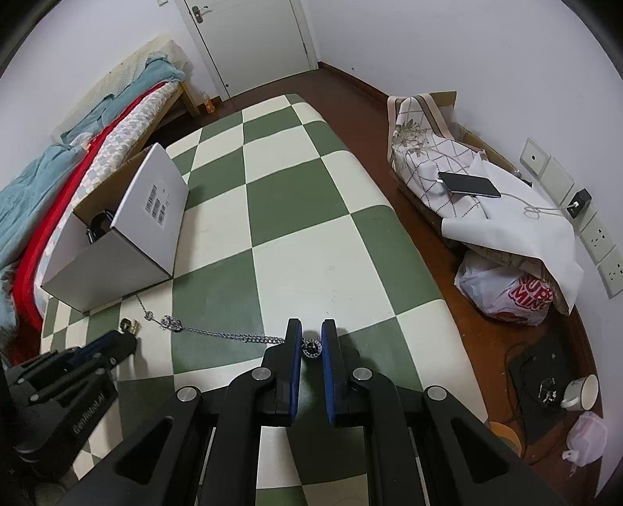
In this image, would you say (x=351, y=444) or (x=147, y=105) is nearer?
(x=351, y=444)

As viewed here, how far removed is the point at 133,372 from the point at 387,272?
0.205 metres

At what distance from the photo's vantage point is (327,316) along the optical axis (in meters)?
0.134

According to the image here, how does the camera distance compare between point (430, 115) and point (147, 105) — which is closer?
point (430, 115)

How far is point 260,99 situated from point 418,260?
1.885 m

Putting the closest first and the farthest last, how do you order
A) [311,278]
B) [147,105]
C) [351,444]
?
1. [351,444]
2. [311,278]
3. [147,105]

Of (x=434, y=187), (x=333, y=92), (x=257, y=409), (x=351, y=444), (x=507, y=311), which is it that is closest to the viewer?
(x=257, y=409)

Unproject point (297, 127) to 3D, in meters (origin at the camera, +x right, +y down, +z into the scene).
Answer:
(-0.016, -0.148, 0.259)

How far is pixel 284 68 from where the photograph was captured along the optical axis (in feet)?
5.580

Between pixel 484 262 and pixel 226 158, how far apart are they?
536mm

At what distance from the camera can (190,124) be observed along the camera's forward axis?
1.665 meters

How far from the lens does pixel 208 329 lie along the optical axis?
5.70 inches

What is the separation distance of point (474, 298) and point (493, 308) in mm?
59

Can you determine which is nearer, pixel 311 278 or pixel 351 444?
pixel 351 444

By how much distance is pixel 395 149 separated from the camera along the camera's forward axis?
21.68 inches

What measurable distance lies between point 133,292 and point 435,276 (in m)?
0.635

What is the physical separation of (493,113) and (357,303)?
731 mm

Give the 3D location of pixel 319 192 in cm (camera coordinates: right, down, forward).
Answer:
(0.6, -4.8, 18.9)

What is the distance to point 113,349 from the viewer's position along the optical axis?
118 millimetres

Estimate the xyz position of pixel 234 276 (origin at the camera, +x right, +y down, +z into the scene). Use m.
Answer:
(-0.054, 0.016, 0.163)

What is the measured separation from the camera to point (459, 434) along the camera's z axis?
0.043m

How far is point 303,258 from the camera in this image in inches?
6.25

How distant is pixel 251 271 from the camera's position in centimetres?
16.2
